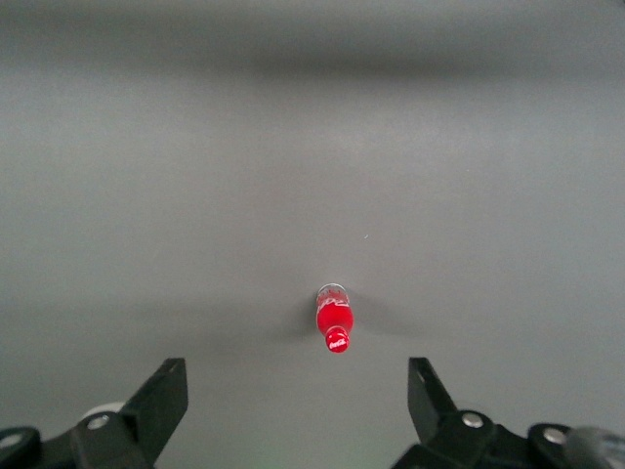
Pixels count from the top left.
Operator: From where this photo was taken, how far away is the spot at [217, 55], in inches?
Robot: 23.0 inches.
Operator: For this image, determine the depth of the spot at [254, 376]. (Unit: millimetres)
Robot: I'd estimate 660 millimetres.
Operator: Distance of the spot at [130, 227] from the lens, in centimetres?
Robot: Approximately 62.4 centimetres.
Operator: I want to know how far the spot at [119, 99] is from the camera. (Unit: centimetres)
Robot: Roughly 59.6 centimetres from the viewpoint.
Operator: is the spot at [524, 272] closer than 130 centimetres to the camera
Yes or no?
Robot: Yes
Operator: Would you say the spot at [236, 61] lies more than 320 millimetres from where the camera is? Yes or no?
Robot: Yes
